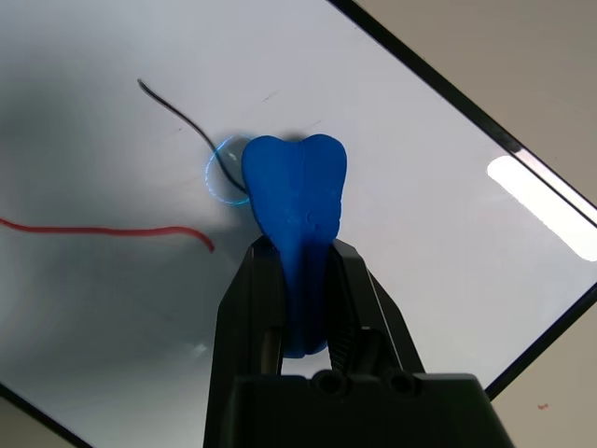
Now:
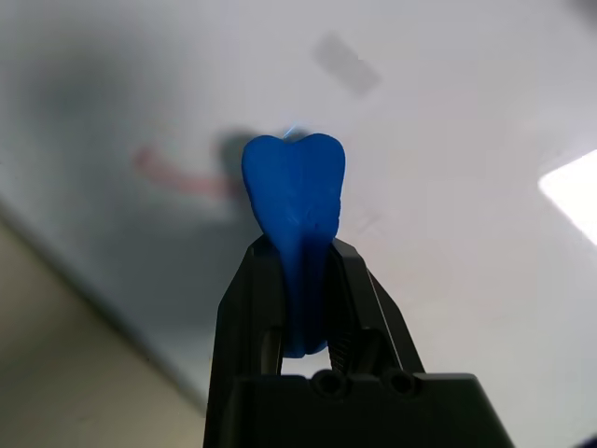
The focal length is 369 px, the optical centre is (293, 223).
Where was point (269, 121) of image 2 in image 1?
[136, 183]
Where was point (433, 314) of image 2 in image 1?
hidden
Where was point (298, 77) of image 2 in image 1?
[157, 141]
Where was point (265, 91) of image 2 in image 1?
[129, 156]
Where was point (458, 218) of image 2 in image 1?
hidden
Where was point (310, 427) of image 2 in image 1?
on the gripper
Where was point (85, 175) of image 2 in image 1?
out of view
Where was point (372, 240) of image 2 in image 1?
hidden
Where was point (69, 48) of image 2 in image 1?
out of view
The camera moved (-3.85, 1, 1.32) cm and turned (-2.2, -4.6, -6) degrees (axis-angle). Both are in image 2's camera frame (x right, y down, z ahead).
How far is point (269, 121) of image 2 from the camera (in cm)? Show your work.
Same point in image 1: (136, 183)
Lens distortion: small
With the camera's turn undone = (136, 183) rotated by (2.2, 4.6, 6) degrees = (175, 156)
Parallax in x = 175 - 269 = -94 px
Pixels from centre = 175 - 293 = -118 px
Depth = (focal length · move right - pixels from centre · move ahead) / parallax = (369 · (-3.85) - (-118) · 1.32) / (-94) = (-1420.65 - (-155.76)) / (-94) = -1264.89 / (-94) = 13.5 cm
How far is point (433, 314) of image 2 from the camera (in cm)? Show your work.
Same point in image 1: hidden, so can't triangulate
Depth by eye ≈ 14.6 cm
